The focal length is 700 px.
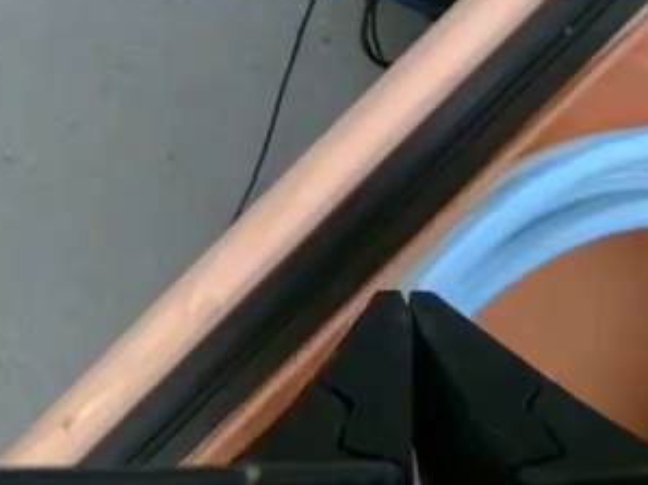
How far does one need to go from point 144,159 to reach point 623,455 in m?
1.08

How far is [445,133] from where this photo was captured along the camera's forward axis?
188mm

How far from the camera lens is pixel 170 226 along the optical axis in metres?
1.09

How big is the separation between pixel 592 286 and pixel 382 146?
74mm

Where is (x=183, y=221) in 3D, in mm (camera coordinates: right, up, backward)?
(-217, 33, -1092)

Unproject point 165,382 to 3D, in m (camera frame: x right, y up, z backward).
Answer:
(-0.045, -0.039, -0.203)

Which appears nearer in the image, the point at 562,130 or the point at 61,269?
the point at 562,130

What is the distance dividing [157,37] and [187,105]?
114 millimetres

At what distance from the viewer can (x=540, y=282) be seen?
203 millimetres

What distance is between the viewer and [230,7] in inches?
41.62

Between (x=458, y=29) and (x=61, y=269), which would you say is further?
(x=61, y=269)

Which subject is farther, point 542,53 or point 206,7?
point 206,7

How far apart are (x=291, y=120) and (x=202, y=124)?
5.41 inches

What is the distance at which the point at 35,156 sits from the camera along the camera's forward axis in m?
1.09

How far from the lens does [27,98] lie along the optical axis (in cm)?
108.6

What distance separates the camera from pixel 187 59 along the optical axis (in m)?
1.07

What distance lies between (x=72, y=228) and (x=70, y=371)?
0.22 m

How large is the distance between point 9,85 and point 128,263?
33.5 cm

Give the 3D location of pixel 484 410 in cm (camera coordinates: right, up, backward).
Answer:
(1.6, -1.6, -7.0)

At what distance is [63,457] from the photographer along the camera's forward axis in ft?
0.69

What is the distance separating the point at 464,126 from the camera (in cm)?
18.9
